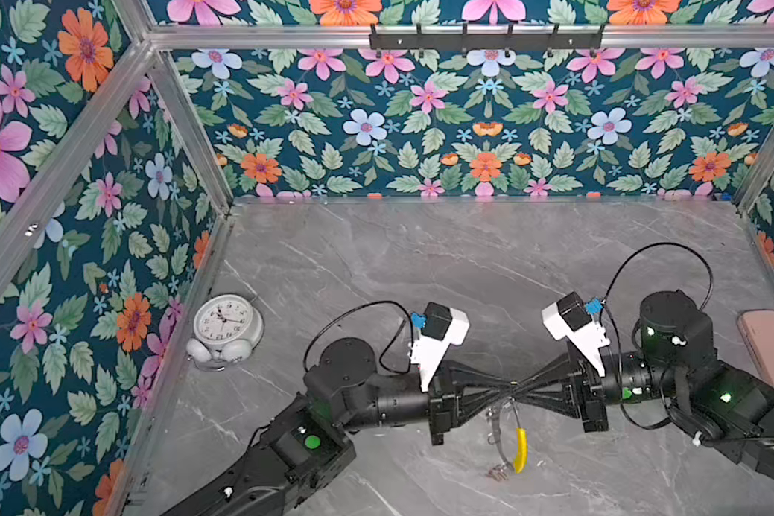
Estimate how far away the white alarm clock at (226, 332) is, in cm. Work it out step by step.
Opposite edges: (213, 369), (239, 295)
Physical span ≈ 13.7 cm
Span in the image = √((239 - 213)² + (369 - 295)²) = 78 px
Focal length ≈ 550 px
Distance = focal length · physical span / span in the image = 550 · 13.7 / 78 = 96.6 cm
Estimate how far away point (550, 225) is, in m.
1.20
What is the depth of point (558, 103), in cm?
108.2
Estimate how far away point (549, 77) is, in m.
1.04
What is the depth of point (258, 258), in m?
1.15
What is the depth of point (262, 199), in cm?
125.9
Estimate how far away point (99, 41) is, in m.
0.86
